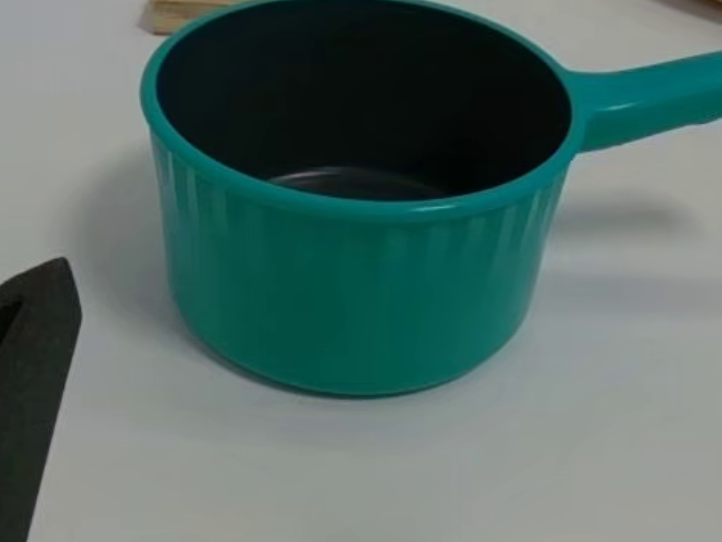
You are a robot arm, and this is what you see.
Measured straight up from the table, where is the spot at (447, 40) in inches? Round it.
2 inches

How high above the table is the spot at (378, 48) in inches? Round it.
2 inches

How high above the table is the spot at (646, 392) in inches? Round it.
0 inches

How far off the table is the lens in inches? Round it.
7 inches

